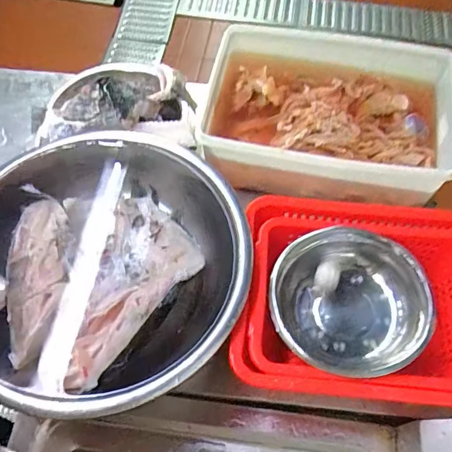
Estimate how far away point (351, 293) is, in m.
0.47
